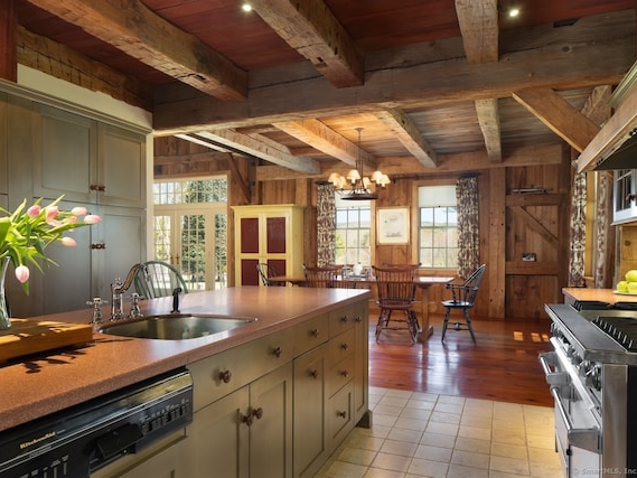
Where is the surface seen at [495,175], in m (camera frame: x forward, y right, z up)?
(7.14, 2.64, 0.95)

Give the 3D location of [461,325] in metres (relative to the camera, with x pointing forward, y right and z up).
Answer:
(6.51, 1.95, -1.18)

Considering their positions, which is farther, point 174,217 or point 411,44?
point 174,217

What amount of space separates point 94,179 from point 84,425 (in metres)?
2.50

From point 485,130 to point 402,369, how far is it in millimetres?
2636

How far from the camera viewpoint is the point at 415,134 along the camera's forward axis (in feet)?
17.7

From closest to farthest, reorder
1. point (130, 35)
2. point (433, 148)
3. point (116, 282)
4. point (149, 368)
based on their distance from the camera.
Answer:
point (149, 368), point (116, 282), point (130, 35), point (433, 148)

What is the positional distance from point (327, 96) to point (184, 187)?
5.40 m

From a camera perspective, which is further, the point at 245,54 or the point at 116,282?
the point at 245,54

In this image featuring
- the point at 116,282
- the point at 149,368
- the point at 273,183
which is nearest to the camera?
the point at 149,368

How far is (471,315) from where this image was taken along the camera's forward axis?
732cm

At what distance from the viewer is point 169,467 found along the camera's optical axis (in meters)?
1.25

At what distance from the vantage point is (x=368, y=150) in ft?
23.1

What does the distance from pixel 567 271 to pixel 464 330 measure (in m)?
1.92

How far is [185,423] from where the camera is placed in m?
1.30

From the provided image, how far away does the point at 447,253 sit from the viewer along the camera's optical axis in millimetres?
7560

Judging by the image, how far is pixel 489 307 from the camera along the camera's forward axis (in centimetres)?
722

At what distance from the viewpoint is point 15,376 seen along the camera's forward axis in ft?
3.56

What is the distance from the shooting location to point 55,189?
9.35ft

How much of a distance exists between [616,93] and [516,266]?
4669 millimetres

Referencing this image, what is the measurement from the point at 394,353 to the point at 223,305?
9.62 feet

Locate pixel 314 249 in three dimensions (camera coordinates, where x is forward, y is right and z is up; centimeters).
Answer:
(812, -8, -17)
